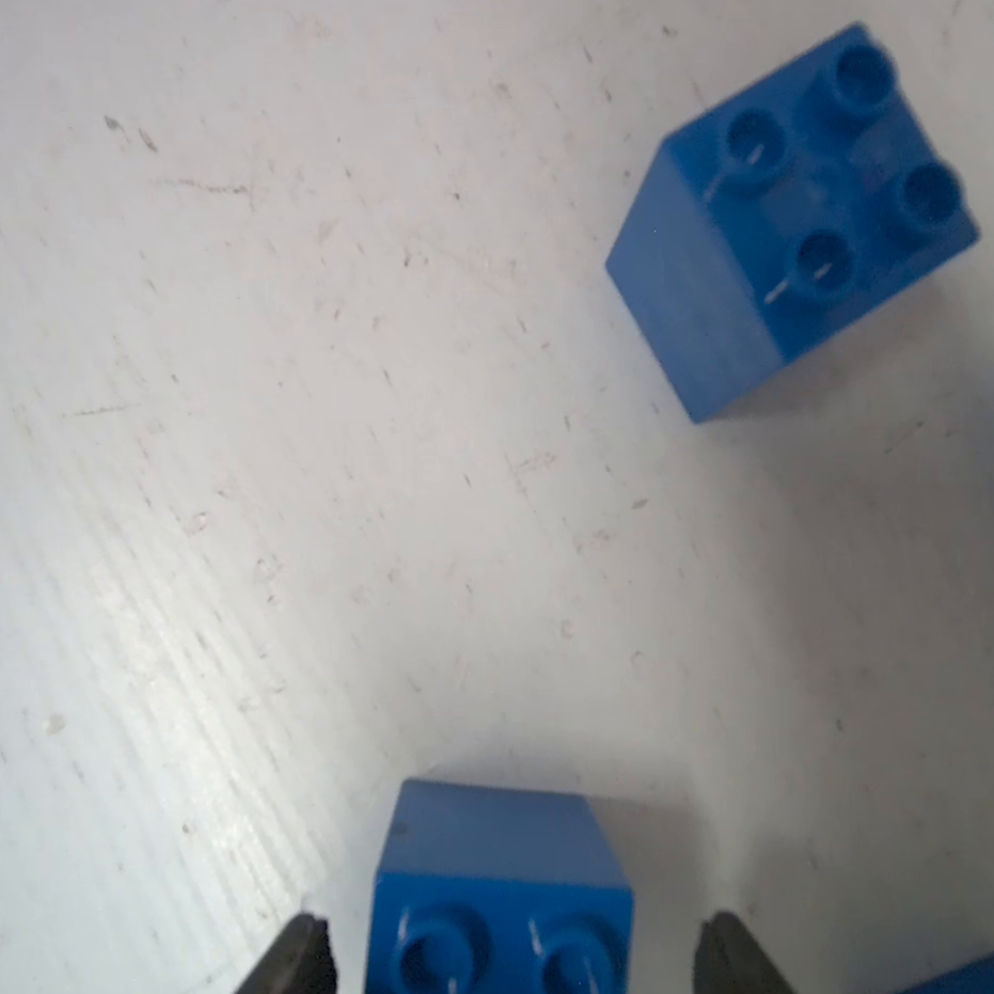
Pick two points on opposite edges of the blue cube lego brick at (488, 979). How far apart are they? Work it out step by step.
Actual size ≈ 3.1 cm
Edge pixels: (366, 968), (627, 993)
Apparent size = √((627 - 366)² + (993 - 968)²) = 262 px
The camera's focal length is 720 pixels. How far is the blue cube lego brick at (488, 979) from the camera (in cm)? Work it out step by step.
Distance = focal length · actual size / apparent size = 720 · 3.1 / 262 = 8.5 cm
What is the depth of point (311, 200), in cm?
12.5
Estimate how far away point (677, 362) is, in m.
0.12
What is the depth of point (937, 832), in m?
0.13
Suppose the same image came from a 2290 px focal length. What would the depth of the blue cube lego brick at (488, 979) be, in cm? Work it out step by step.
Distance = focal length · actual size / apparent size = 2290 · 3.1 / 262 = 27.1 cm
